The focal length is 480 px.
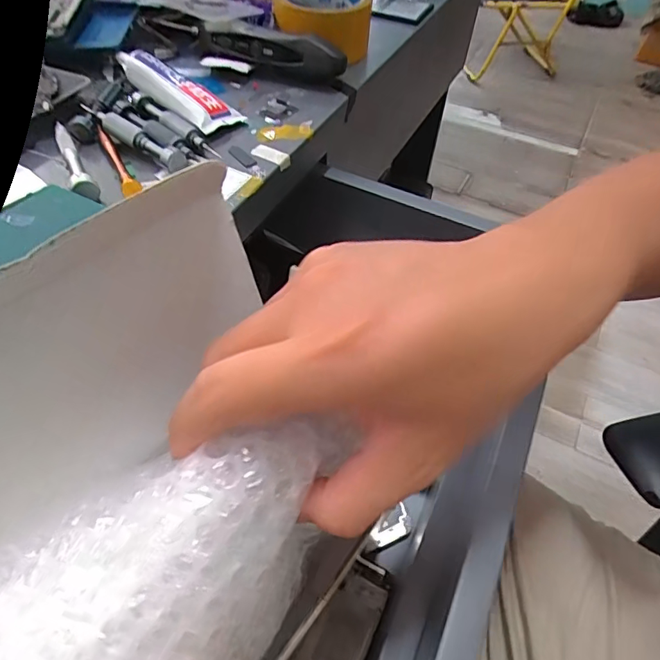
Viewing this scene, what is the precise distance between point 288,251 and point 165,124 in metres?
0.191

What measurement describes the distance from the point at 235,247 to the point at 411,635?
0.229 metres

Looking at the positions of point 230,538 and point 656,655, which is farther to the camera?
point 656,655

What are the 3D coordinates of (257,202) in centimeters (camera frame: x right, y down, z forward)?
(-5.4, -9.5, 36.1)

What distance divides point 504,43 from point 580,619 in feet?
8.278

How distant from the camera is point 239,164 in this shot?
14.45 inches

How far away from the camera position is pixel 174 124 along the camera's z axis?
14.77 inches

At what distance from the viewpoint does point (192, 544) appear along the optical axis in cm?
15.3

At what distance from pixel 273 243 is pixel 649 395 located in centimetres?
108.7

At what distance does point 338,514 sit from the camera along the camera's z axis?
17.9 centimetres

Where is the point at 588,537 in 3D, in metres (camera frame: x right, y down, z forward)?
(0.216, 0.173, 0.405)

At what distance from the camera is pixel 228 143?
15.04 inches

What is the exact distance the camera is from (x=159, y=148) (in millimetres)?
354

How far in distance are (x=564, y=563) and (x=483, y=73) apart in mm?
2482

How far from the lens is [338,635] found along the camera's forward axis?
0.303 metres

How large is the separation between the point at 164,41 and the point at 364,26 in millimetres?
204

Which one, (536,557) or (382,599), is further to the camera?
(536,557)

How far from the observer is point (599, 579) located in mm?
373

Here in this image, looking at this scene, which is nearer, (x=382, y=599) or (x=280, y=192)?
(x=382, y=599)

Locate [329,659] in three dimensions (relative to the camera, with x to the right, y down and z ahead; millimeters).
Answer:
(-1, 201, 295)

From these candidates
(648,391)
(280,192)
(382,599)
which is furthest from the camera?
(648,391)

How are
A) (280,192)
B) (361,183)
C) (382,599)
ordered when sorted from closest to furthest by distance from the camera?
1. (382,599)
2. (280,192)
3. (361,183)

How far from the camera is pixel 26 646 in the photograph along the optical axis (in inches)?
5.24
